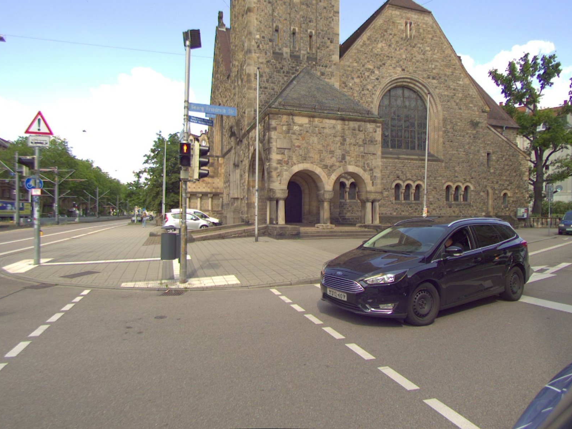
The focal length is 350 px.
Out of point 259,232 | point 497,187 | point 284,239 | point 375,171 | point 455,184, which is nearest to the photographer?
point 284,239

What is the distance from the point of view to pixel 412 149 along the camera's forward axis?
3108 centimetres

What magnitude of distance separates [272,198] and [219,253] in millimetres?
7081

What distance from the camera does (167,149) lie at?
1820 inches

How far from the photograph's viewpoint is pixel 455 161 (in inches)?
1261

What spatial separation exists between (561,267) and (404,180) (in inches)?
813

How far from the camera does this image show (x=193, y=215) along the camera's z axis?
26.4 meters

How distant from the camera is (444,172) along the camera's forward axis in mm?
31654

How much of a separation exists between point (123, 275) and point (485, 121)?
34.3 m

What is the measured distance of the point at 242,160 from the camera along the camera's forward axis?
83.7 feet

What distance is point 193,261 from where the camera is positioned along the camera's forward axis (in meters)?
11.1

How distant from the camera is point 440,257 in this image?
538cm

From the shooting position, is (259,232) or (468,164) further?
(468,164)

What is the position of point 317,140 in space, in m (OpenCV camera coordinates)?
(1.73, -3.97, 19.90)

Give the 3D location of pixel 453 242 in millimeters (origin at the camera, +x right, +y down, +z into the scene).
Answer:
(2939, 466, 6380)

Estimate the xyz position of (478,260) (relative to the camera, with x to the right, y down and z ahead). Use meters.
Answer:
(3.08, 0.70, 5.84)

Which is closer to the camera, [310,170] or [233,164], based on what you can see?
[310,170]

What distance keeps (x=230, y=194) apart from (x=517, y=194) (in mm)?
28400

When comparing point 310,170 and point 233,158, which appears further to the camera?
point 233,158

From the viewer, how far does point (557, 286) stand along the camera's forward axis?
7.70m

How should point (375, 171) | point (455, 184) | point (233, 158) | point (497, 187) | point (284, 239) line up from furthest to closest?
point (497, 187) → point (455, 184) → point (233, 158) → point (375, 171) → point (284, 239)

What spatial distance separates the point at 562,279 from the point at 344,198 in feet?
67.8

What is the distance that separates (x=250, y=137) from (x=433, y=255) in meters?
19.2
